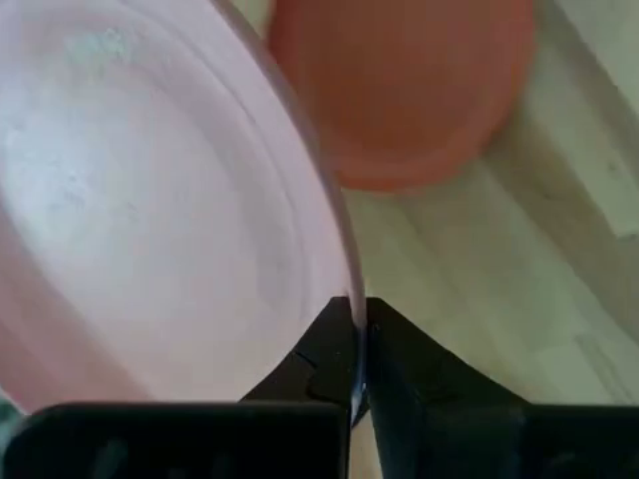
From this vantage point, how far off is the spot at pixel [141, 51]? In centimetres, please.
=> 12.0 cm
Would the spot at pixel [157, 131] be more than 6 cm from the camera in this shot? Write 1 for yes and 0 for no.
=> 1
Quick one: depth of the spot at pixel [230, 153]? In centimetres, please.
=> 12.2 cm
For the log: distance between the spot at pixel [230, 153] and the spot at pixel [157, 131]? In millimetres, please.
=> 29 mm
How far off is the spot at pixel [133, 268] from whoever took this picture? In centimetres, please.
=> 16.4 cm
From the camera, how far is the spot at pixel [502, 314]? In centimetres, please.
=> 31.8 cm
